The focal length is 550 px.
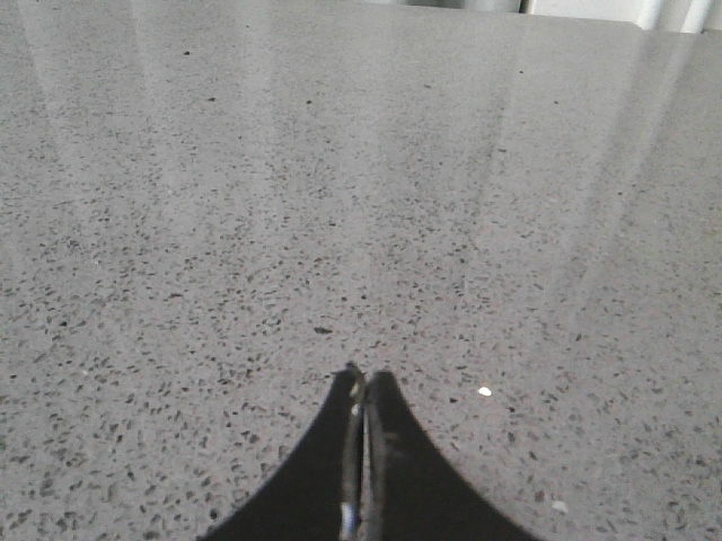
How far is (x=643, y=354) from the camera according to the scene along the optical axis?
0.636 ft

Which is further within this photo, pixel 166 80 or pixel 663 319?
pixel 166 80

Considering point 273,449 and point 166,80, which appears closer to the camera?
point 273,449

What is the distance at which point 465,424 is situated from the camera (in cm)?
16.5

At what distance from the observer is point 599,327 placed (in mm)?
204

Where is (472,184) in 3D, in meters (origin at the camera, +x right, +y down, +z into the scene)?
(0.055, -0.038, 0.285)

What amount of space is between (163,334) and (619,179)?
24.5cm

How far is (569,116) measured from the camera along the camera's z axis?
0.37 m

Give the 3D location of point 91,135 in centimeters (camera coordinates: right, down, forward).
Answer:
(-14.6, -6.6, 29.7)

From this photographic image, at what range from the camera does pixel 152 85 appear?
36.1 cm

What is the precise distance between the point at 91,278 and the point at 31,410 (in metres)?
0.06

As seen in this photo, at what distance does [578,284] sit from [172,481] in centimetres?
16.4

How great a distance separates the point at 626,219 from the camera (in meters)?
0.27

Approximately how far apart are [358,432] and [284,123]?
10.55 inches

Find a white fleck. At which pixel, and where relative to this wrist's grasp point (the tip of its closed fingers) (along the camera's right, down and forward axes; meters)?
[485,392], offset (0.037, 0.011, 0.058)

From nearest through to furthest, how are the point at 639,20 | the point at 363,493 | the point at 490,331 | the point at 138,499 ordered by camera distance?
the point at 363,493
the point at 138,499
the point at 490,331
the point at 639,20

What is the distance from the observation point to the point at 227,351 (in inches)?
7.12

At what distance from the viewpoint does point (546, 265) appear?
23.2 centimetres
